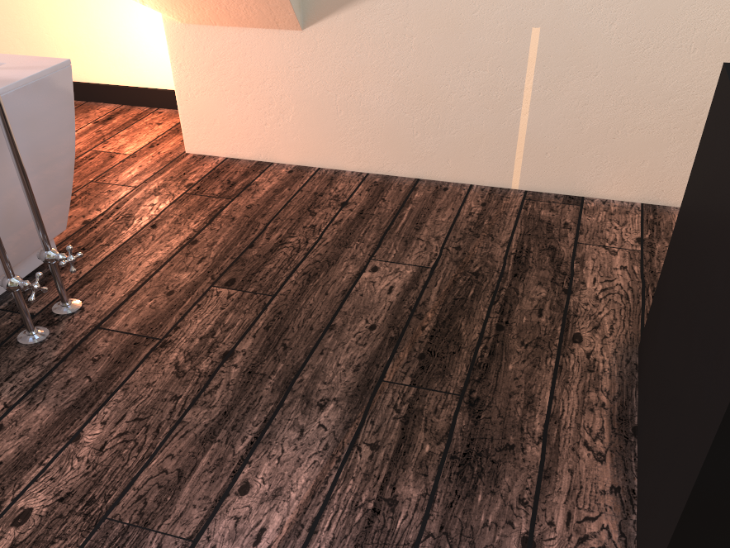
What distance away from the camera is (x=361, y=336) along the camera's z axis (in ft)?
6.72

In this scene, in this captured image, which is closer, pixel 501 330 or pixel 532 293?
pixel 501 330

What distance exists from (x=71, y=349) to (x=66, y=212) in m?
0.56

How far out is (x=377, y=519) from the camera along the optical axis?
152 centimetres

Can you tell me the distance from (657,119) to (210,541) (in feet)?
6.65

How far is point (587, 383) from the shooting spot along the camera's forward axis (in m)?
1.87

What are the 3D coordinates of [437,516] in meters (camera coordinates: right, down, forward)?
(0.15, 0.51, 1.53)

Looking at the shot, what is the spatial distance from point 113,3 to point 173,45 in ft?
2.71

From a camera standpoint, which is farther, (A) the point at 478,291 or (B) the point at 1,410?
(A) the point at 478,291

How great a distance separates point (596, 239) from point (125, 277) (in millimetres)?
1575

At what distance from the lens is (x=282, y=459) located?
5.44ft

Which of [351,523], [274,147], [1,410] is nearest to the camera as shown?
[351,523]

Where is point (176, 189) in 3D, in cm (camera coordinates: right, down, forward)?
(-75, -33, 290)

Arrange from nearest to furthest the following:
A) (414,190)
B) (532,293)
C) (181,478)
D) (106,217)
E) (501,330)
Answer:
(181,478) → (501,330) → (532,293) → (106,217) → (414,190)

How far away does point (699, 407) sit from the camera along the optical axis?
3.75ft

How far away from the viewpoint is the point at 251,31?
2.83 metres

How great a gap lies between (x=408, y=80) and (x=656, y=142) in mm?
914

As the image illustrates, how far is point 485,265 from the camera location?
237 cm

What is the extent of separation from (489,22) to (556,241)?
0.79 m

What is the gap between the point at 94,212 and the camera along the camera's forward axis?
107 inches

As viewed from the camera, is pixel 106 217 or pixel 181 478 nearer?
pixel 181 478

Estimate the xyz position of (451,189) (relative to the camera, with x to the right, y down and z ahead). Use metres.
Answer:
(0.34, -0.33, 2.87)

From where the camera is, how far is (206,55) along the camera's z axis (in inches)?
116
